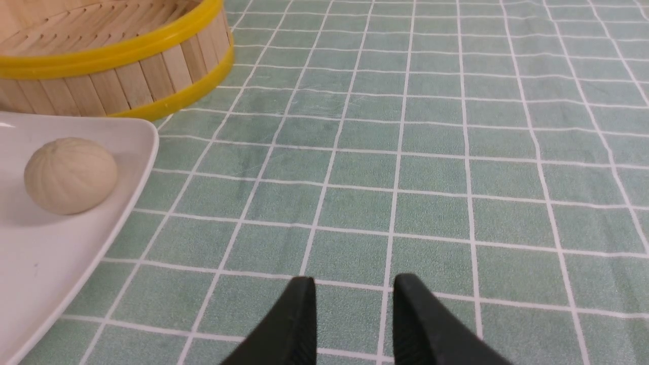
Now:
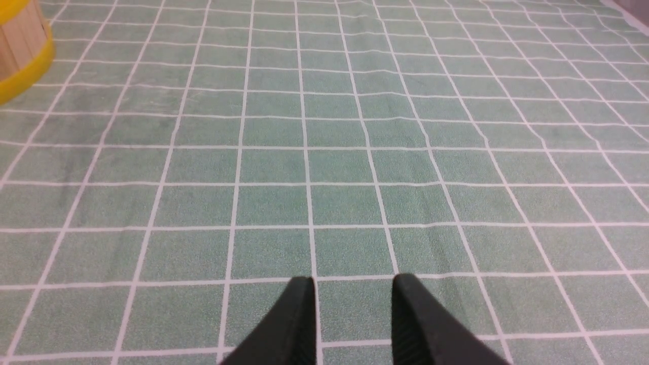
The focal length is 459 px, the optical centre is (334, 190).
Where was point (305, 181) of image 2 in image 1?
[467, 192]
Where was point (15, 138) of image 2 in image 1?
[202, 134]
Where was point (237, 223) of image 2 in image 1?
[395, 230]
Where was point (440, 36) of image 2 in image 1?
[624, 37]
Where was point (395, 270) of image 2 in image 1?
[571, 302]
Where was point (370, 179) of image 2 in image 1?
[540, 196]
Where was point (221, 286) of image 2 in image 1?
[379, 292]
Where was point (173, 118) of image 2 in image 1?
[336, 122]
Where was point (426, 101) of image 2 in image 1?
[608, 111]
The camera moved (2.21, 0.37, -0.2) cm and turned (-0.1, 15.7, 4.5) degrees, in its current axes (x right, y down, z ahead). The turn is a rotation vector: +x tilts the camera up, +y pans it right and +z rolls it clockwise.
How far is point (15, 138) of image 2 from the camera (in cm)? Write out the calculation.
Same point in image 1: (202, 134)
Lens distortion: small
Corrected for the turn = (202, 134) rotated by (0.1, -15.7, -4.5) degrees = (45, 143)
Shift in x = 45 - 15 = 30 px
Pixels from centre = 45 - 334 = -289 px
Depth = (focal length * move right - pixels from centre * move ahead) / shift = (459 * 2.21 - (-289) * (-0.2)) / 30 = (1014.39 - 57.8) / 30 = 956.59 / 30 = 31.9 cm
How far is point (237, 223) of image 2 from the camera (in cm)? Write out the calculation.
Same point in image 1: (395, 230)
Lens distortion: small
Corrected for the turn = (395, 230) rotated by (0.1, -15.7, -4.5) degrees = (272, 229)
Shift in x = 272 - 237 = 35 px
Pixels from centre = 272 - 334 = -62 px
Depth = (focal length * move right - pixels from centre * move ahead) / shift = (459 * 2.21 - (-62) * (-0.2)) / 35 = (1014.39 - 12.4) / 35 = 1001.99 / 35 = 28.6 cm
